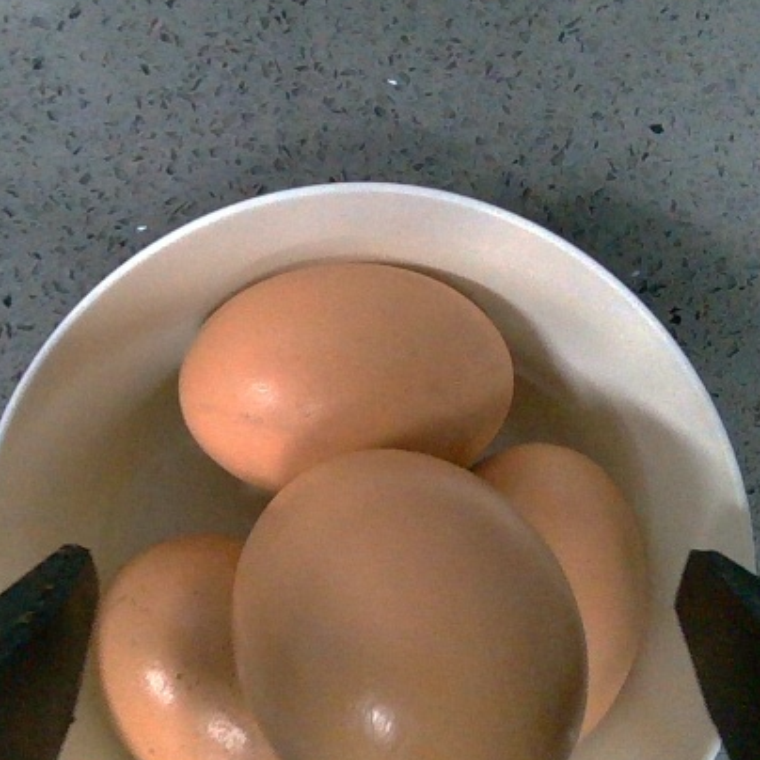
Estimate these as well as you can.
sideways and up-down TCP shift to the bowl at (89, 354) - 0.04 metres to the left, then 0.02 metres up.
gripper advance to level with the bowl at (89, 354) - 0.03 metres.
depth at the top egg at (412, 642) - 0.08 metres.
